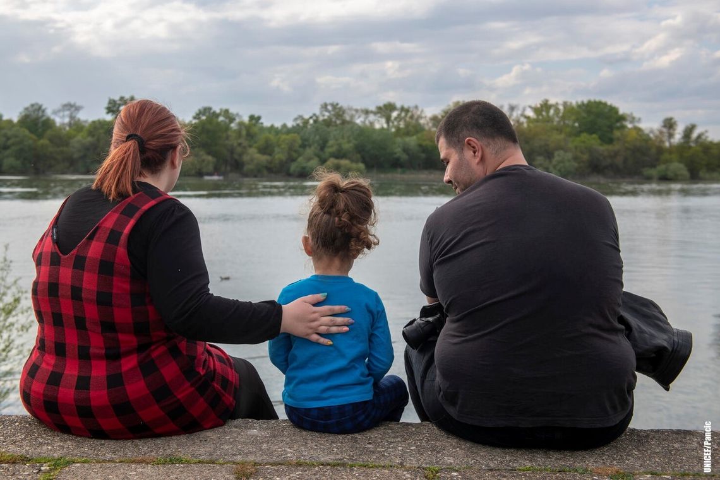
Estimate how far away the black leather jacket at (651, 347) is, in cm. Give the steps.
Edges: (620, 308), (690, 355)
Actual size ≈ 27.9 cm
Apparent size = √((690 - 620)² + (355 - 308)²) = 84 px
Focal length ≈ 720 px
Depth = focal length · actual size / apparent size = 720 · 27.9 / 84 = 239.1 cm
